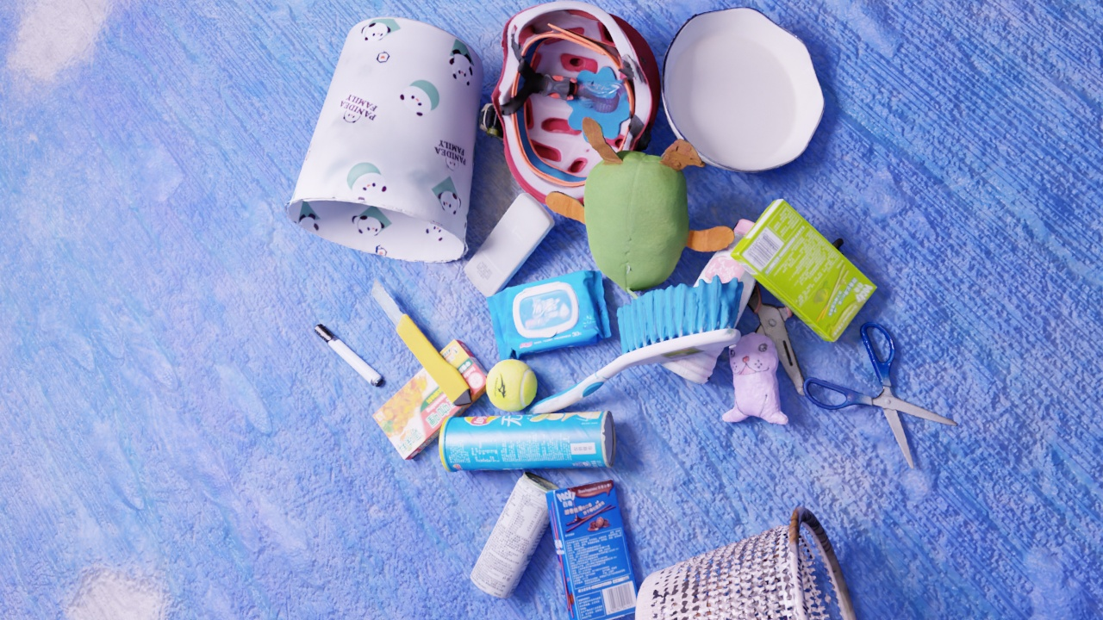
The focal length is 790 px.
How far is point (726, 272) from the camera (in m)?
0.90
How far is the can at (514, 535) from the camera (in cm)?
97.2
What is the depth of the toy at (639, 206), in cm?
91.9
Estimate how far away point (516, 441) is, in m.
0.95
